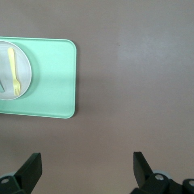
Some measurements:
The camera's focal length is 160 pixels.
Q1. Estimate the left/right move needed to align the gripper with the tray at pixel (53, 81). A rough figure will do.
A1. 14 cm left

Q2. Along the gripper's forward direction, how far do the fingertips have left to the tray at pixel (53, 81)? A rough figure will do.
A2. About 38 cm

